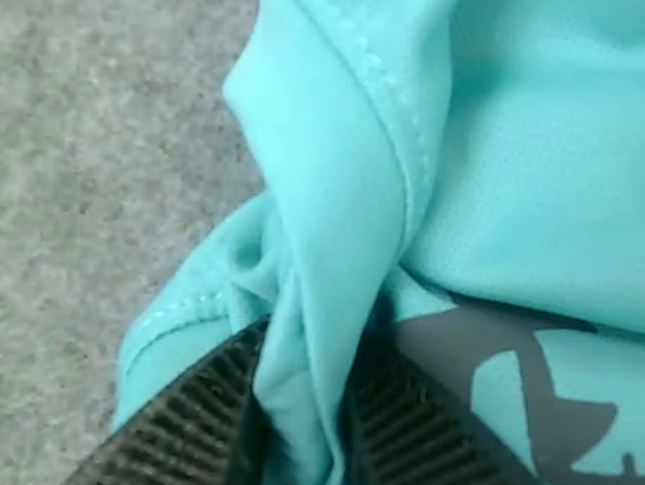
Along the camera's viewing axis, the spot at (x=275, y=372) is 102 millimetres out.
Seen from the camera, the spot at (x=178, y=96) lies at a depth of 123 millimetres.
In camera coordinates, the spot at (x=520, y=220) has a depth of 110 millimetres.
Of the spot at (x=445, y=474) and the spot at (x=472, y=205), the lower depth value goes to the spot at (x=445, y=474).
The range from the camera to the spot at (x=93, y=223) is 126 millimetres.
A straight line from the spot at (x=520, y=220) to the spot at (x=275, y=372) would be 49 millimetres long.
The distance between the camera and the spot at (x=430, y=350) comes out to 115 millimetres.
